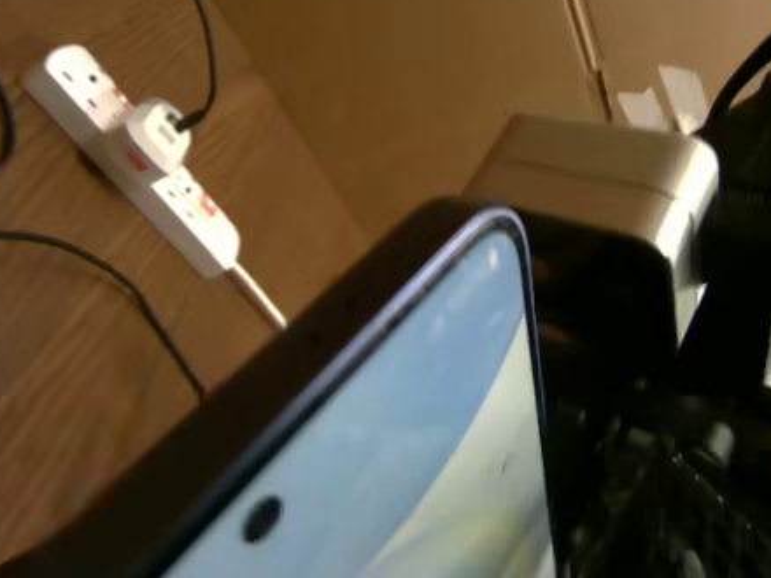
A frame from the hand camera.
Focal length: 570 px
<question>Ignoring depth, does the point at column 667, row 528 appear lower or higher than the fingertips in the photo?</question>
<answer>lower</answer>
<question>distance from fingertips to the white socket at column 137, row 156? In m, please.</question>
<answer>approx. 0.400 m</answer>
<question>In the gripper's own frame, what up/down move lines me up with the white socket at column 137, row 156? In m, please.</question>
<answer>down: 0.038 m</answer>
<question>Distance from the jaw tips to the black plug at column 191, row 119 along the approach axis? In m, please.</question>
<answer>approx. 0.374 m</answer>
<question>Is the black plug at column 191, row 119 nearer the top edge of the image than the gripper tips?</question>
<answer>yes</answer>
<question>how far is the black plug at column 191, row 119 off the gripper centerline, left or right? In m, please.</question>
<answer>left: 0.203 m</answer>
